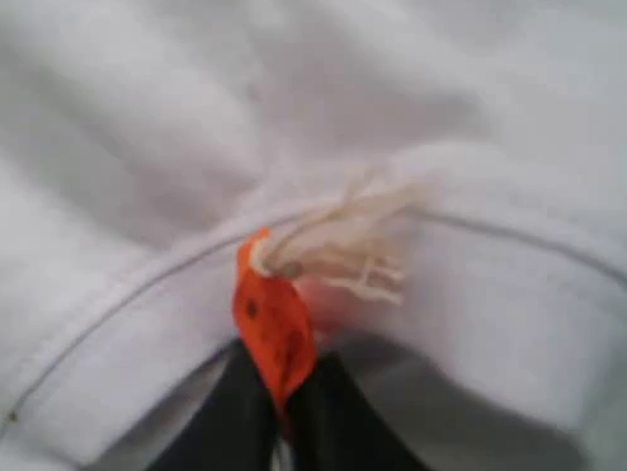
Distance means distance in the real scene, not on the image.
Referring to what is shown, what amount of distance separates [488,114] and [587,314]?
1.59 inches

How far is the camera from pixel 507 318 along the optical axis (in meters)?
0.115

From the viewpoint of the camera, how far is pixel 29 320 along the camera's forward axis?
11.1 centimetres

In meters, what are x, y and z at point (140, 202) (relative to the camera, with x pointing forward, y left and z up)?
(0.109, 0.031, 0.006)

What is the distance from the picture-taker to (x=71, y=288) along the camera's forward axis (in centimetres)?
11.1

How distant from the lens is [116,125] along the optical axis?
10.3 cm

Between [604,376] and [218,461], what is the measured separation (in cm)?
7.9

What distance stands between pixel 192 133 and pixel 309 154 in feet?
0.068

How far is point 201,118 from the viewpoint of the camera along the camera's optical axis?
0.342 ft

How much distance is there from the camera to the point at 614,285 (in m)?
0.115

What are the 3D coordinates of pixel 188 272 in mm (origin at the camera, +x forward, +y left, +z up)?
(113, 23, -7)

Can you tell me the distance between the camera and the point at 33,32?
0.099 meters

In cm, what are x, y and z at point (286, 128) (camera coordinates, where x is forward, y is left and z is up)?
(10.9, 0.5, 1.9)

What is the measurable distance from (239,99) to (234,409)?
0.168 ft

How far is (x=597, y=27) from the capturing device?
107 mm

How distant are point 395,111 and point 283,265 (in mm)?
33

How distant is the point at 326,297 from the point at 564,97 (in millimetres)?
53

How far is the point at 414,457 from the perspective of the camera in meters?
0.079
